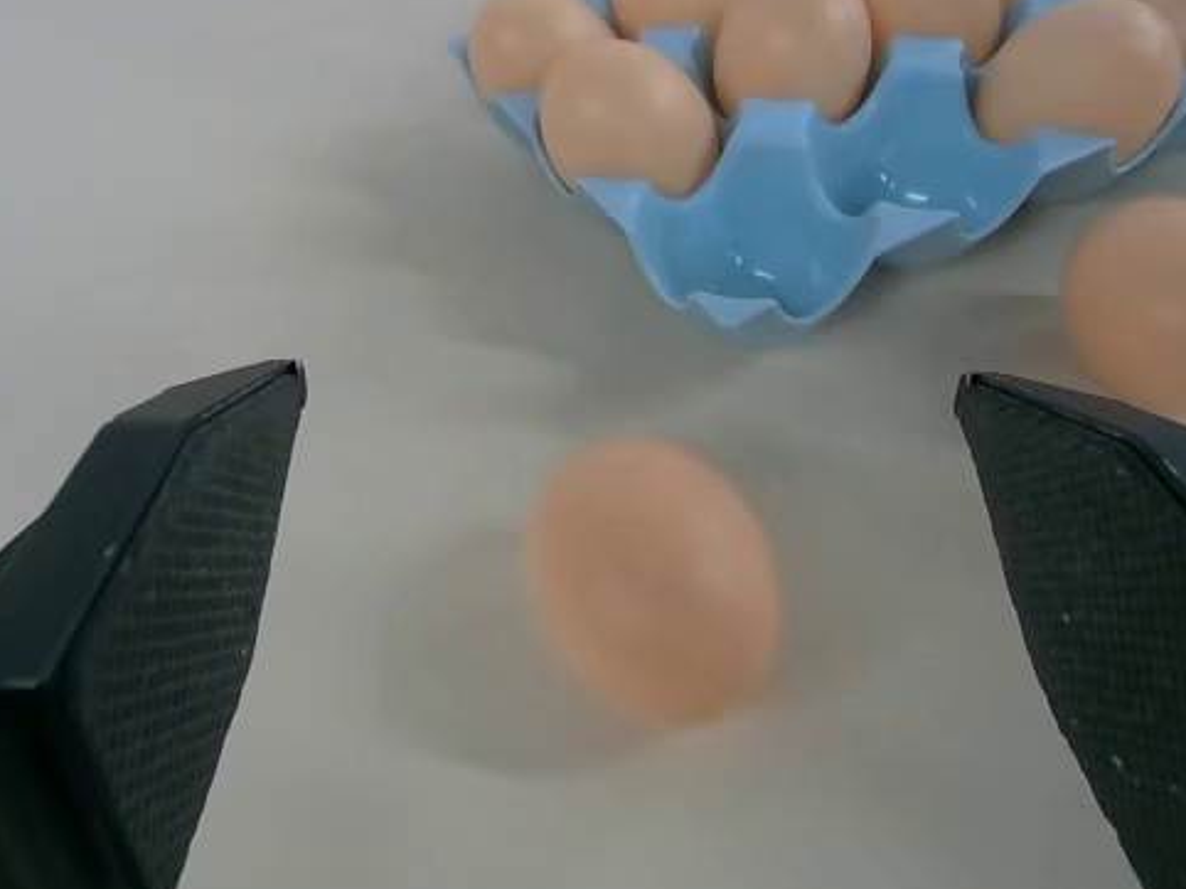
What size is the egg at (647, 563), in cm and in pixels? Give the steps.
True size ≈ 4.2 cm
Edges: (608, 443), (701, 723)
Size in pixels = √((701 - 608)² + (723 - 443)²) = 295 px
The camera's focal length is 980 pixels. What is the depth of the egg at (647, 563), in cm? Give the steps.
Depth = focal length · true size / size in pixels = 980 · 4.2 / 295 = 14.0 cm
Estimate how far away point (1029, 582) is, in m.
0.089
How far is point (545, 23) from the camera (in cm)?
23.8
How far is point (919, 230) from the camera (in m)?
0.183
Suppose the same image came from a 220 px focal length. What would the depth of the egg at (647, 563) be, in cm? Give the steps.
Depth = focal length · true size / size in pixels = 220 · 4.2 / 295 = 3.1 cm
